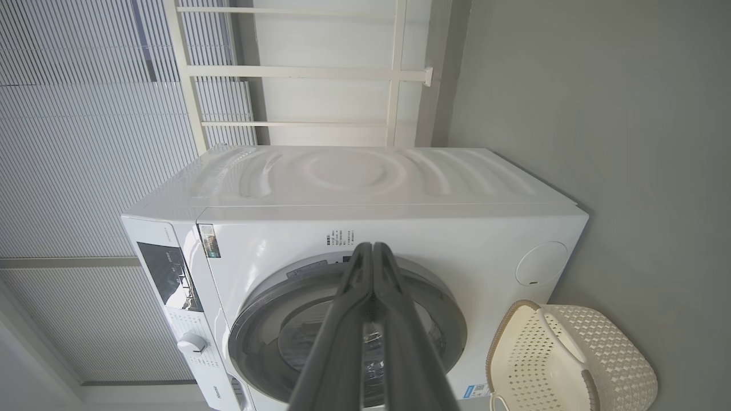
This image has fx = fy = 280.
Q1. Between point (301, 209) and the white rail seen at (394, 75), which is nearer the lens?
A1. It's point (301, 209).

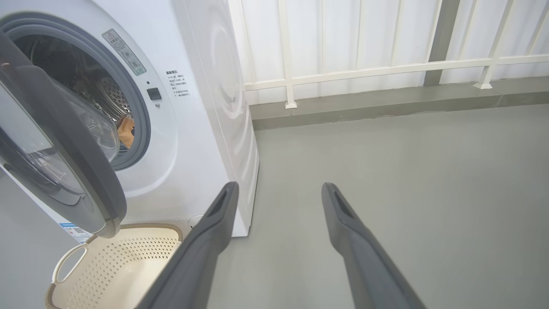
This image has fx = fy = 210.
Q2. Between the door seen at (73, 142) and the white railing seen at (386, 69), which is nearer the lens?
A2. It's the door.

